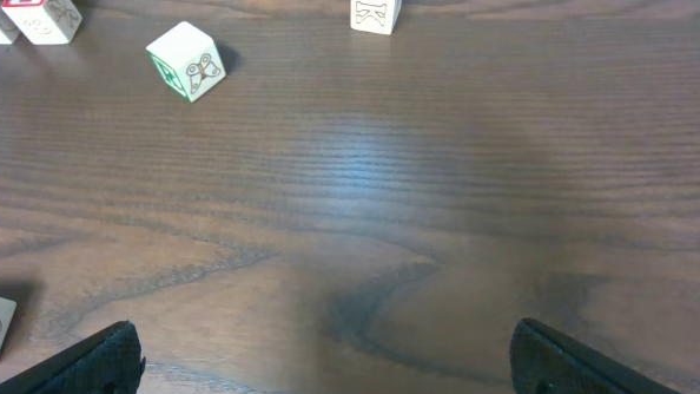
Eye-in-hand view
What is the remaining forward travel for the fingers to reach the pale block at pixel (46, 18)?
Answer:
21.5 cm along the approach axis.
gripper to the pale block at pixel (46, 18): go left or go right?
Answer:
left
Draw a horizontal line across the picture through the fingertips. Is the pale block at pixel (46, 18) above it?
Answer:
Yes.
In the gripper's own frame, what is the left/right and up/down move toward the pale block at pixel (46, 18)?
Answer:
It's 18.7 cm to the left and 8.3 cm up.
